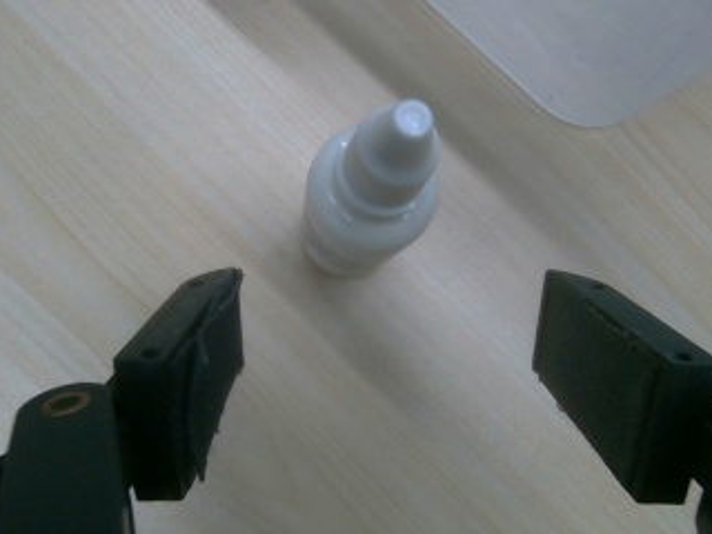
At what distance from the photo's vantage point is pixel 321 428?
149 millimetres

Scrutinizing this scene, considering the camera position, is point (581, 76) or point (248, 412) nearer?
point (248, 412)

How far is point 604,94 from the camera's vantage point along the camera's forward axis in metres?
0.179

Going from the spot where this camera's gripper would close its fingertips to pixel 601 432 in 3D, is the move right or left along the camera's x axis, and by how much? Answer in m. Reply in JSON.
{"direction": "right", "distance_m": 0.035}

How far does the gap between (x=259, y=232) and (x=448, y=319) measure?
0.067 metres

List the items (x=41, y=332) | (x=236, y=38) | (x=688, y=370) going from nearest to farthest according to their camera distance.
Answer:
(x=688, y=370) → (x=41, y=332) → (x=236, y=38)

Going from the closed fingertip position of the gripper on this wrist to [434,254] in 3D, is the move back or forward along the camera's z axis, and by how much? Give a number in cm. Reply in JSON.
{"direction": "forward", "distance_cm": 4.9}

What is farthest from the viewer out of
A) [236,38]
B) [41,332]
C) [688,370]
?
[236,38]

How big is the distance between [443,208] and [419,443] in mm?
77

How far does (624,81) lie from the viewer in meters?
0.182

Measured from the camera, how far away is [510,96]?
17.4cm

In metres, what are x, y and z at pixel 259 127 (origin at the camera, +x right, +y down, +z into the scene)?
(-0.032, -0.046, 0.159)

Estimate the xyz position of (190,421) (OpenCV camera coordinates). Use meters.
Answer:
(-0.024, 0.023, 0.070)

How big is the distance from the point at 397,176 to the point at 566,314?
0.041m

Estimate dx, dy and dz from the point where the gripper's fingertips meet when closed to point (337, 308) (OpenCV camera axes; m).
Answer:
(-0.012, 0.007, 0.042)

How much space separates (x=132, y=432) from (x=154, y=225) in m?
0.095

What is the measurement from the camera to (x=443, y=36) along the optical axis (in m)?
0.173

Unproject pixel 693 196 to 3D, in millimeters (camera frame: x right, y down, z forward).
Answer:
(124, -26, 180)

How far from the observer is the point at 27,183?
14.6 cm

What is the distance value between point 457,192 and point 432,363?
0.058 m

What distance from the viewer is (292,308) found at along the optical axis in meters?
0.152

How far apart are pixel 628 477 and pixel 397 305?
9.0 cm

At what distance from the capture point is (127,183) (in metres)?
0.150

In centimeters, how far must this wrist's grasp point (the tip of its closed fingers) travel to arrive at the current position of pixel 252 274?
5.5

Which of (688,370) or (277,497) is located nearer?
(688,370)

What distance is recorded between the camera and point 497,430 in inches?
6.18

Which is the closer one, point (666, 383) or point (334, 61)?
point (666, 383)
